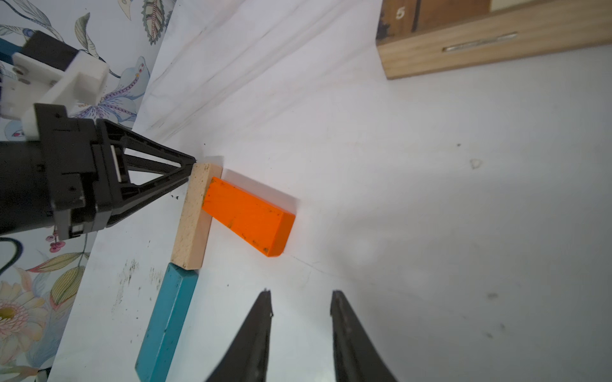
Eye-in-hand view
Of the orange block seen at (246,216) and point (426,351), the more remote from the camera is the orange block seen at (246,216).
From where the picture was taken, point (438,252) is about 97 mm away.
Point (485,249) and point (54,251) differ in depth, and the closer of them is point (485,249).
